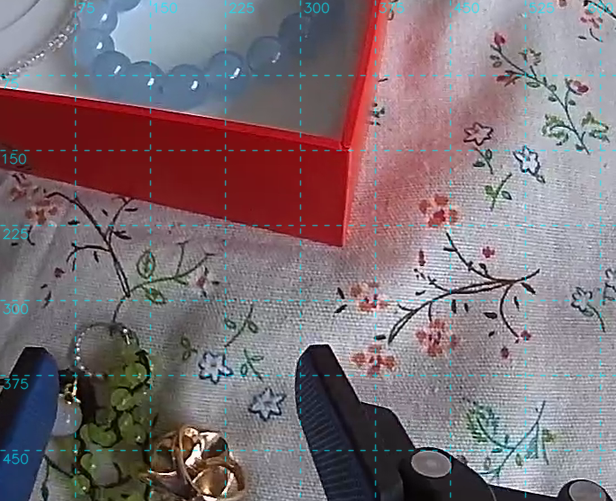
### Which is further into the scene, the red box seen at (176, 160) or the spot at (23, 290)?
spot at (23, 290)

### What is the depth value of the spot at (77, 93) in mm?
135

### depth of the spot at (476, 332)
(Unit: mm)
149

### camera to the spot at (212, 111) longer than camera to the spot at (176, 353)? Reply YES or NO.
NO.

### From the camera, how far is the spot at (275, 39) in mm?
131

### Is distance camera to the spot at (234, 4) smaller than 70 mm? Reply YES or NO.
NO.

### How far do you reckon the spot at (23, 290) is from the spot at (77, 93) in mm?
62

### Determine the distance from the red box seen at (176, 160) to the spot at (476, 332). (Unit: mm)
92

